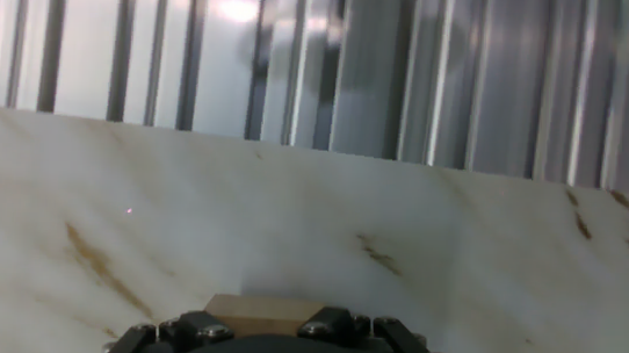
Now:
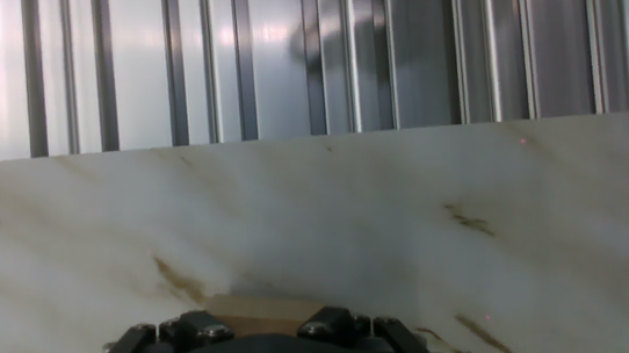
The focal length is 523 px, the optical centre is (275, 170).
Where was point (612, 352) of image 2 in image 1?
out of view
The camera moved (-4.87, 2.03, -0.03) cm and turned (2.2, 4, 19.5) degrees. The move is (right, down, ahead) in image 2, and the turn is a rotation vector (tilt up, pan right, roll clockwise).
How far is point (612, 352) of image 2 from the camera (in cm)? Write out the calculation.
Same point in image 1: out of view, so can't triangulate
Depth ≈ 29.3 cm
